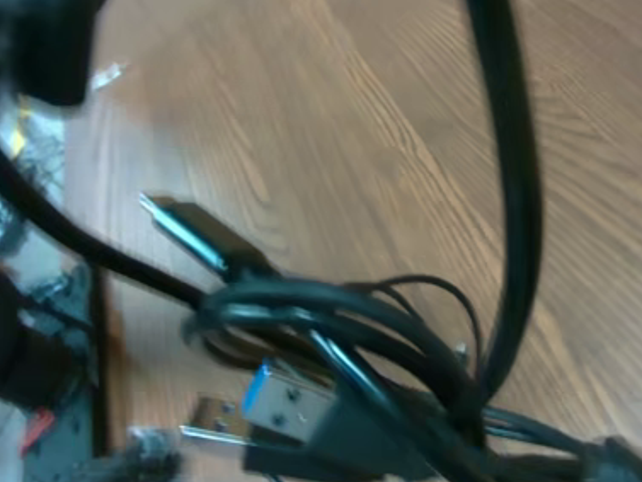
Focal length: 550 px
1. How much distance separates the camera from point x=106, y=41 (cm)? A rough figure will do.
About 89 cm
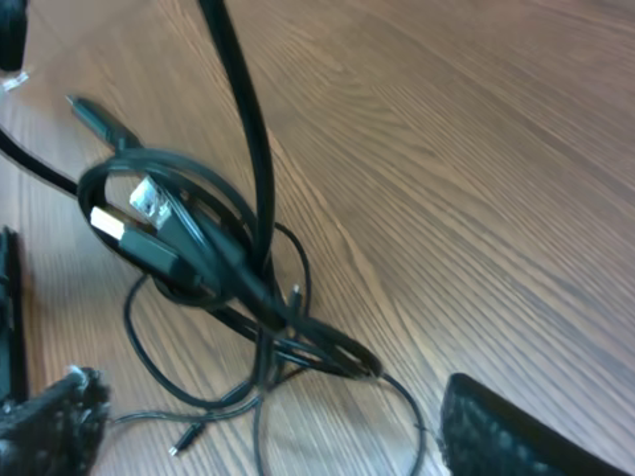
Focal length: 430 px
2. How much distance separates the camera from point x=279, y=275 (cm)? A rough figure will do.
About 42 cm
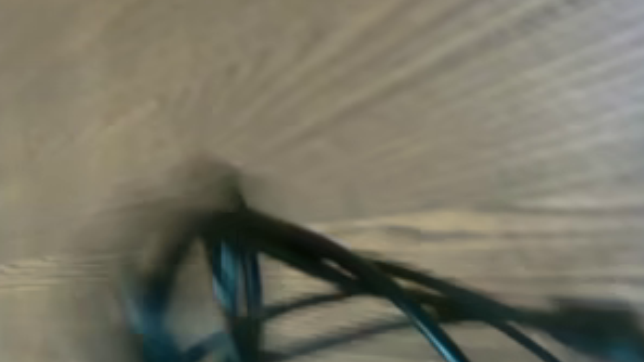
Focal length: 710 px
3. How much distance separates the camera from point x=527, y=68 (cm)? A rough figure will do.
About 36 cm
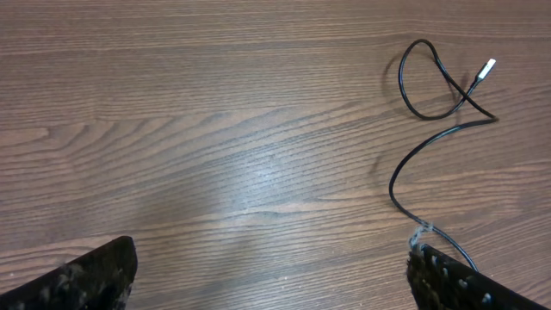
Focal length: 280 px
4. How much distance separates the camera from point x=19, y=270 (cm)? A rough figure will do.
About 27 cm
